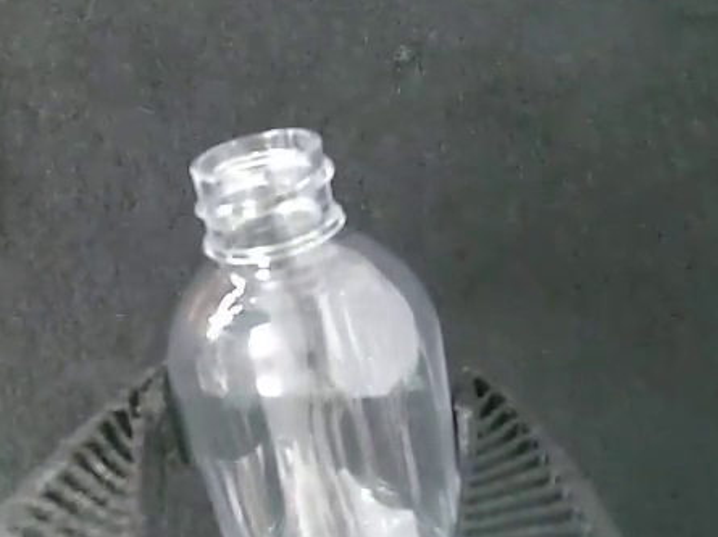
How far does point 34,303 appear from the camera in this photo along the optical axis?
21.2cm

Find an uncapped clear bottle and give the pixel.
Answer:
(312, 374)

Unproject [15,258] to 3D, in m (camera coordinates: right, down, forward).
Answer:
(-0.103, -0.003, 0.213)

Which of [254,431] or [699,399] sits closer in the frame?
[254,431]

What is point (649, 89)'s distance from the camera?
9.09 inches

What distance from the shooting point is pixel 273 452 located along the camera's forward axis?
0.12 m

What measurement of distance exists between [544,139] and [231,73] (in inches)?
3.79

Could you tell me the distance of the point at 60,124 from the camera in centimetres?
21.9

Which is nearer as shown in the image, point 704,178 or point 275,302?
point 275,302

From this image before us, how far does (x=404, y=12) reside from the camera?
9.06 inches

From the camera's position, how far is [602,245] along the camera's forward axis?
0.22m

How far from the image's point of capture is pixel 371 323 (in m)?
0.12

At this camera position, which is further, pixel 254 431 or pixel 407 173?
pixel 407 173

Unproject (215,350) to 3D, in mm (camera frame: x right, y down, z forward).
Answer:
(-23, 13, 118)

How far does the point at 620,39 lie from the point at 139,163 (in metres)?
0.15

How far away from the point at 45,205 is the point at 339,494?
144 millimetres

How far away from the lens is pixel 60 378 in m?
0.21
